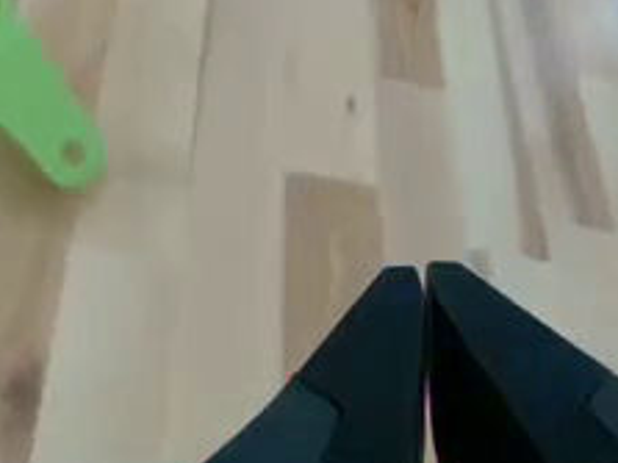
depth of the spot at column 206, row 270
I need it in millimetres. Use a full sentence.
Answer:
From the lens, the spot at column 206, row 270 is about 383 millimetres away.
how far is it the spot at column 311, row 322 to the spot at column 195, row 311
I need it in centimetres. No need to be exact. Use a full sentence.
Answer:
Taking depth into account, the spot at column 311, row 322 and the spot at column 195, row 311 are 5 centimetres apart.
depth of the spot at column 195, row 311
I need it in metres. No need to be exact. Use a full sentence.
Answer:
From the viewpoint of this photo, the spot at column 195, row 311 is 0.37 metres away.
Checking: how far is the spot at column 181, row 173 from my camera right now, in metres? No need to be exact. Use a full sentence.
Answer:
The spot at column 181, row 173 is at a depth of 0.41 metres.
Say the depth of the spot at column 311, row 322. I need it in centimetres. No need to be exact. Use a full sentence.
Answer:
From where the picture was taken, the spot at column 311, row 322 is about 38 centimetres away.
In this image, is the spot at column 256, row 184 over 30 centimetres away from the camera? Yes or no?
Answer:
Yes.
